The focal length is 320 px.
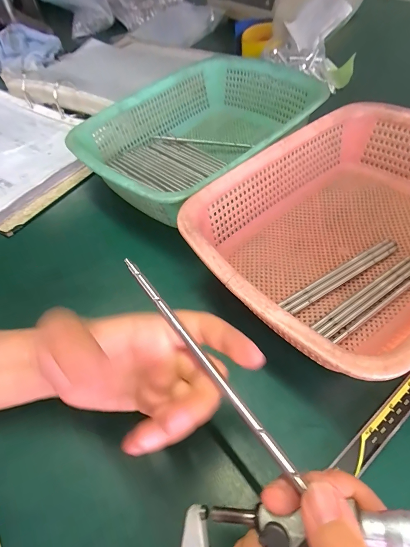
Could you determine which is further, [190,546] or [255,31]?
[255,31]

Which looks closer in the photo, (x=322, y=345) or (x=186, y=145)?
(x=322, y=345)

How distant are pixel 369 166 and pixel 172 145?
267 mm

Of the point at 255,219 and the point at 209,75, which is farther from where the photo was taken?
the point at 209,75

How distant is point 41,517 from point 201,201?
270 millimetres

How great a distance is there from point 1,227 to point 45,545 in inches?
13.10

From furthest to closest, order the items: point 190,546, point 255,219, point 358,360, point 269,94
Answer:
point 269,94
point 255,219
point 358,360
point 190,546

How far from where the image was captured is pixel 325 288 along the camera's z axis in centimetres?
30.7

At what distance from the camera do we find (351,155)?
1.300ft

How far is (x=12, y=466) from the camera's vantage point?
234mm

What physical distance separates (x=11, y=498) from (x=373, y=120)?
1.587 ft

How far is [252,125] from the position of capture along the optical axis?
50.8 centimetres

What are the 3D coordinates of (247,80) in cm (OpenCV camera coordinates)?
(6.4, -28.7, 47.8)

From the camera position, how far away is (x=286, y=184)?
1.218ft

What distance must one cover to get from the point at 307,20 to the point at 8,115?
0.564m

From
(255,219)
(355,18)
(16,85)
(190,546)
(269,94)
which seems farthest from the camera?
(355,18)

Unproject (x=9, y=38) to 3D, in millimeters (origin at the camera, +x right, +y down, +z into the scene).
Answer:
(-428, -514, 702)

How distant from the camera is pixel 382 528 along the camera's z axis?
0.449 ft

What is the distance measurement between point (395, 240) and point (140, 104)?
1.220 ft

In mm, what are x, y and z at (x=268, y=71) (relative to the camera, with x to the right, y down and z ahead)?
(89, -284, 453)

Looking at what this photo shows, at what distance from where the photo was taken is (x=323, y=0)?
569 mm

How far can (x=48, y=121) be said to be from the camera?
52.3 centimetres

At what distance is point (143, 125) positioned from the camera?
0.468m
